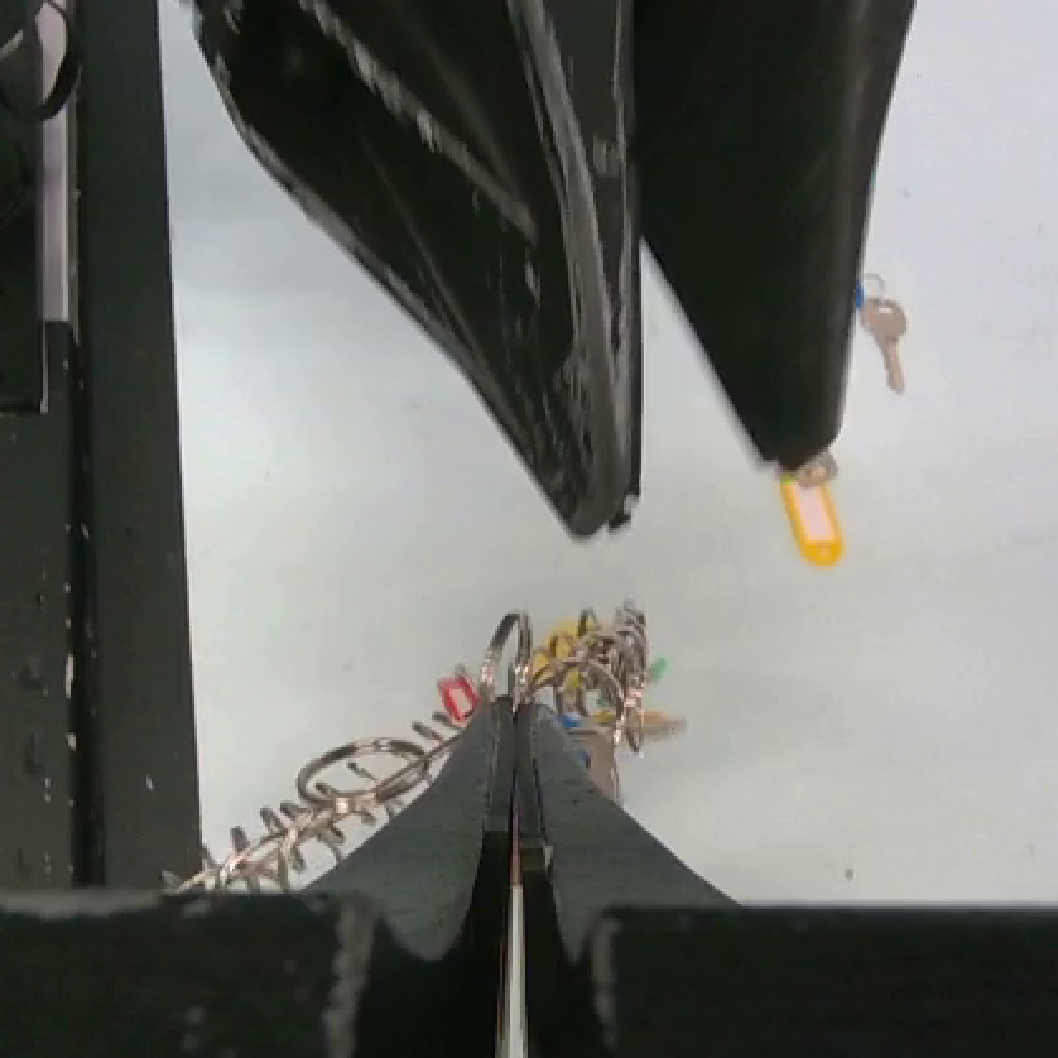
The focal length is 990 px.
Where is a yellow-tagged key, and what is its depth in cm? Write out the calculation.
Location: (811, 516)
Edges: (804, 484), (826, 564)
Apparent size = sqrt((826 - 804)**2 + (564 - 484)**2) = 83 px
Real size ~ 3.9 cm
Depth = focal length * real size / apparent size = 990 * 3.9 / 83 = 46.5 cm
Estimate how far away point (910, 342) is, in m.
0.49
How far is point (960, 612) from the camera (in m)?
0.45
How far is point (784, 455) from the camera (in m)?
0.14
